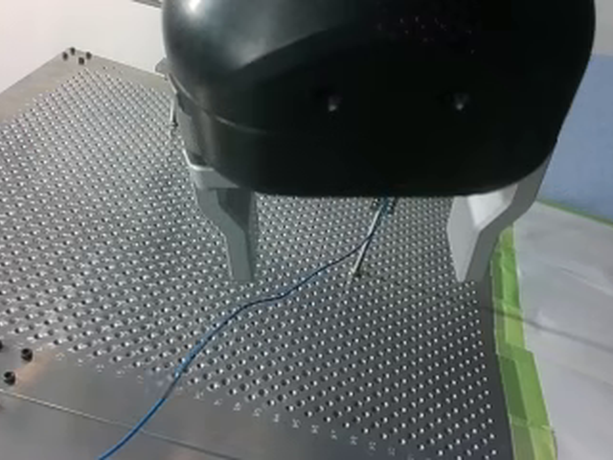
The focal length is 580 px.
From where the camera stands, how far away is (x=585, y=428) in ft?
2.20

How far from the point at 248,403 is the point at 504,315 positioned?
0.40 m

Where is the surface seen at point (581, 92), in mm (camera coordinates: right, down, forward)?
(635, -316, 1355)

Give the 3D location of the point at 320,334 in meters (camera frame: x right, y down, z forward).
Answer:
(0.017, 0.123, 0.679)

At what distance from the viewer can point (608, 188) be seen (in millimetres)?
1229

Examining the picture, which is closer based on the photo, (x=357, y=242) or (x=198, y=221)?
(x=198, y=221)

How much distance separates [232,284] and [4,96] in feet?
1.65

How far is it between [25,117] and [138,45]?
0.75 m

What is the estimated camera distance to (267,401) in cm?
58.5

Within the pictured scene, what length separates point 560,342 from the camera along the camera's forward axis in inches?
31.00

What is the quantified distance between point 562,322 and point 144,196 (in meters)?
0.61

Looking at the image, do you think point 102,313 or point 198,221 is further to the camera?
point 198,221

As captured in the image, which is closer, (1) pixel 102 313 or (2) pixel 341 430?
(2) pixel 341 430

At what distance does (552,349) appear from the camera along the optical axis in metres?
0.77

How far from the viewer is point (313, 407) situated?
1.946 feet

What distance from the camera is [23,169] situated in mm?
781

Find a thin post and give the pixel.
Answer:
(376, 225)

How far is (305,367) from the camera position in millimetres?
634
